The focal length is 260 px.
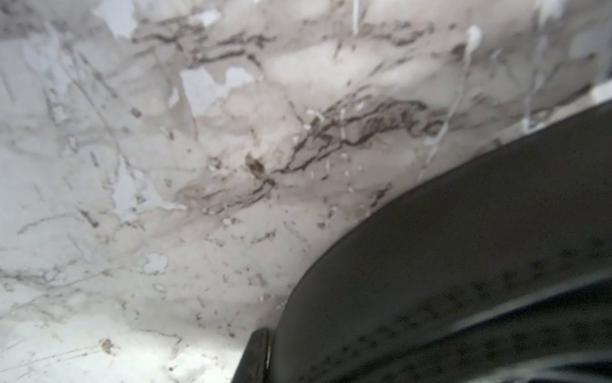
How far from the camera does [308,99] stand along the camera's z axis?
63mm

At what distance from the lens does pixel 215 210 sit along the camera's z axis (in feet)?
0.237

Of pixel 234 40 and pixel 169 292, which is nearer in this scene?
pixel 234 40

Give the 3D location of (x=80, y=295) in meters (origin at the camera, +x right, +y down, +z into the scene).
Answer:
(-0.075, 0.032, 0.080)

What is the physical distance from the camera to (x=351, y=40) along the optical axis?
0.194ft

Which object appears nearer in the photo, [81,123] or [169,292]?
[81,123]

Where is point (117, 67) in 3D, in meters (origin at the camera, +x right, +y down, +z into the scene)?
(-0.043, -0.027, 0.057)

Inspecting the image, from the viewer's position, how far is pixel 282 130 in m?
0.065

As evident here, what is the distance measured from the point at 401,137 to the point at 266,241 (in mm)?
45

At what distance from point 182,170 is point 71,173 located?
0.099 feet

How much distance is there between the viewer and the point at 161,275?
79mm

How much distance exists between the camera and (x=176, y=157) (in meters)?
0.066

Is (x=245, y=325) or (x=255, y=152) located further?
(x=245, y=325)

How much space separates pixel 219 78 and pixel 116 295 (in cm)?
7.4

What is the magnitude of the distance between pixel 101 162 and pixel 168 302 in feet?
0.152

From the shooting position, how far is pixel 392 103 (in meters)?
0.065

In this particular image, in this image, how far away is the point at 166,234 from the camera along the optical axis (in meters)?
0.074

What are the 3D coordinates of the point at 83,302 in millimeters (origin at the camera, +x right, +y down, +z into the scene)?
(-75, 35, 81)

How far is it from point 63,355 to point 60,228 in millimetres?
54

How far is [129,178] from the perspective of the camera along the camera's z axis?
0.218 ft

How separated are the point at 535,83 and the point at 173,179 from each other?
9.1 cm
